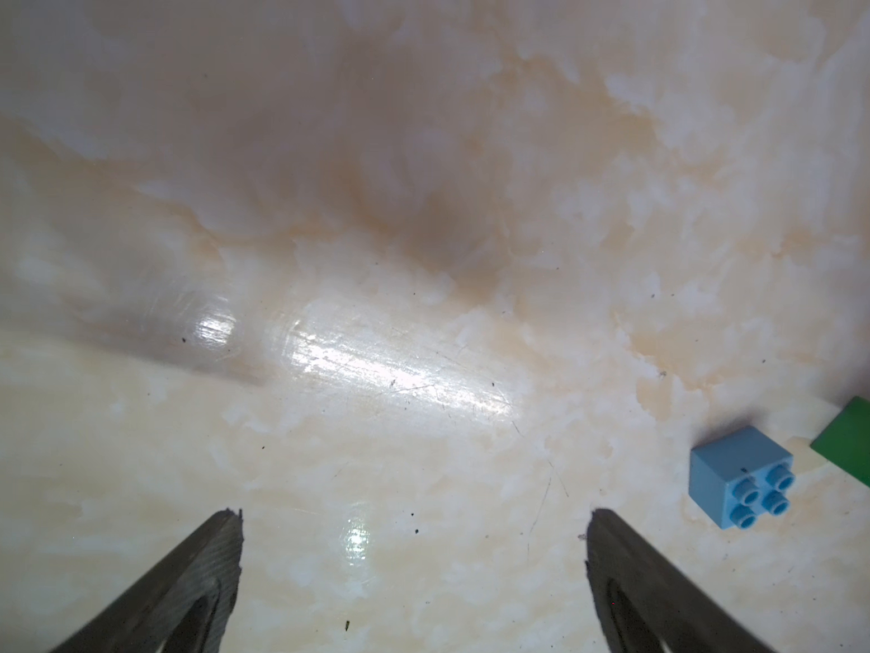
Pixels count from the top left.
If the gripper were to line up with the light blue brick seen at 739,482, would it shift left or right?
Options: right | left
right
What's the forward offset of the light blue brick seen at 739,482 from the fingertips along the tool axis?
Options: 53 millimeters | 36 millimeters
53 millimeters
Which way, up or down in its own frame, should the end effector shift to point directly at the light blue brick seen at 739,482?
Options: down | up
down
